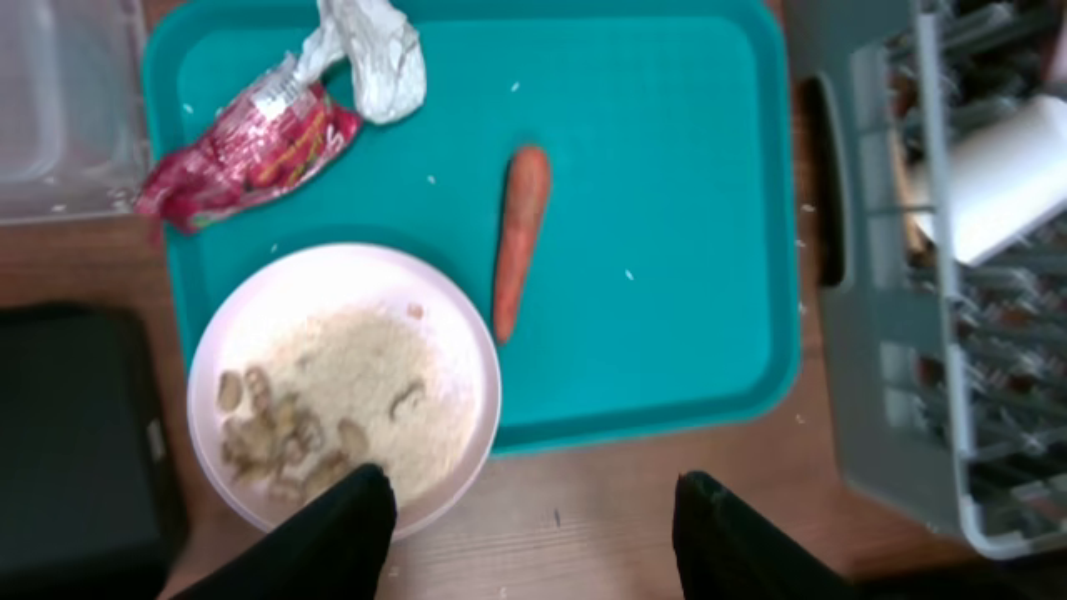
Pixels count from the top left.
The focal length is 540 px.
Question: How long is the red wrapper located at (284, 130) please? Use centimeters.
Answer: 11.8 centimeters

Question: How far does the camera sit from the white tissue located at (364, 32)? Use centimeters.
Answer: 29.7 centimeters

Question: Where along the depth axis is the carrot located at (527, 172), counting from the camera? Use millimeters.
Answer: 341 millimeters

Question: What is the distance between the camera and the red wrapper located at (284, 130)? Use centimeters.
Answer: 32.3 centimeters

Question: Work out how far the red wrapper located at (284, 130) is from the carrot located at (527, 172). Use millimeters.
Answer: 148 millimeters

